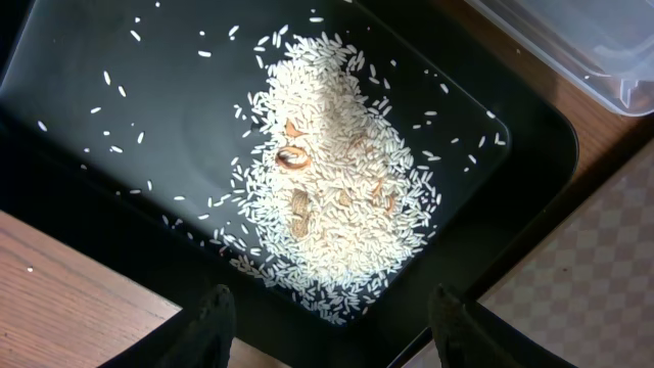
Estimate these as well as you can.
depth of point (189, 331):
6.8 cm.
greater camera distance (point (334, 127), point (211, 347)):
Point (334, 127).
camera range to point (13, 50):
16.9 cm.
camera-to-point (10, 319) distance:
22.5 cm.
point (130, 301) depth (from camera):
22.3 cm.
Euclidean point (13, 50)–point (24, 38):
0.9 cm.
